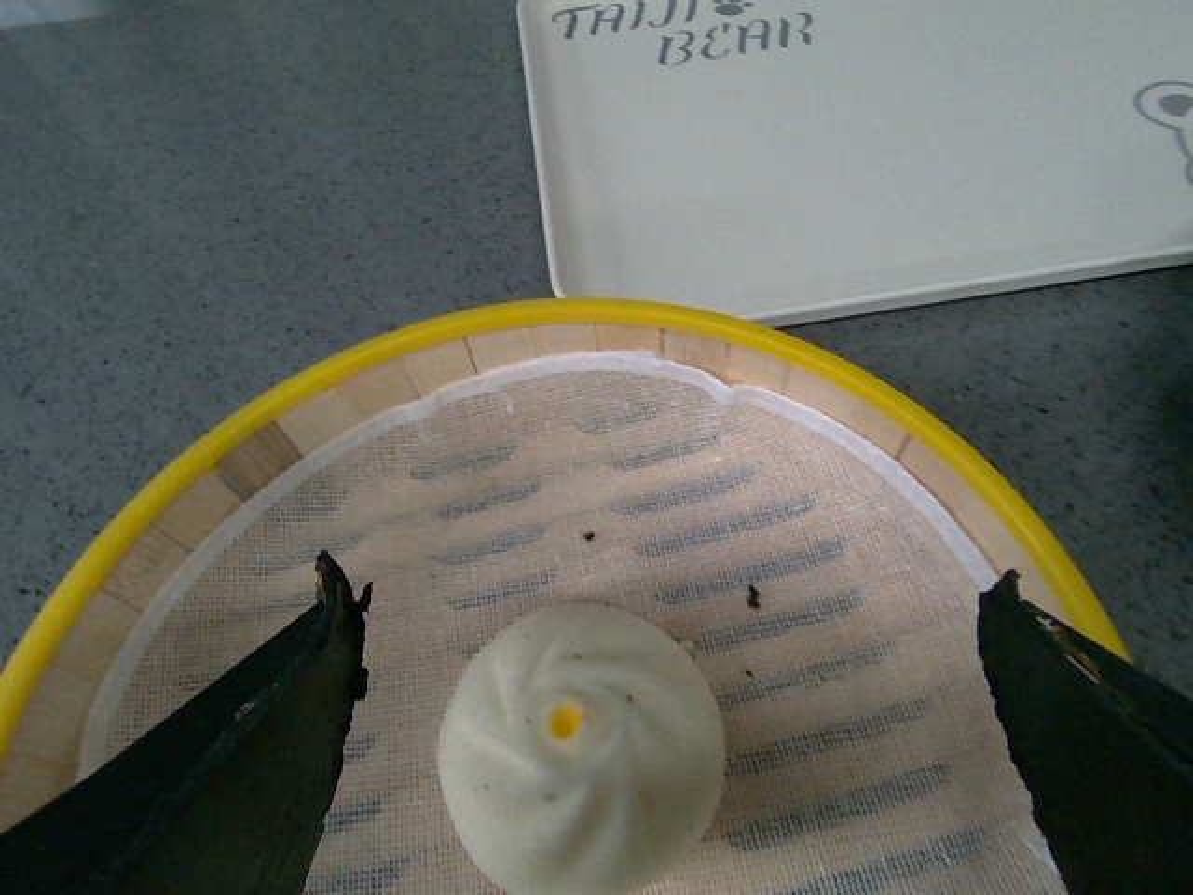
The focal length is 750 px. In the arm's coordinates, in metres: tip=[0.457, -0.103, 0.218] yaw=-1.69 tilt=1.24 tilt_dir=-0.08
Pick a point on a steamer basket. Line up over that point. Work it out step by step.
Steamer basket: at (478, 457)
Where the gripper would land: (666, 738)
Offset right in the image ≈ -0.046 m
Offset up in the image ≈ 0.084 m
Image right, in the arm's axes = (cos(yaw), sin(yaw)) = (cos(-1.69), sin(-1.69)) = (-0.119, -0.993)
Image up, in the arm's axes = (-sin(yaw), cos(yaw)) = (0.993, -0.119)
Move = offset right × image right + offset up × image up = -0.046 × (-0.119, -0.993) + 0.084 × (0.993, -0.119) = (0.089, 0.036) m
Target = tip + move = (0.457, -0.103) + (0.089, 0.036) = (0.546, -0.067) m
Distance to move = √(0.089² + 0.036²) = 0.096 m
Already lined up (within 0.02 m)? 0.096 ≥ 0.02, so no
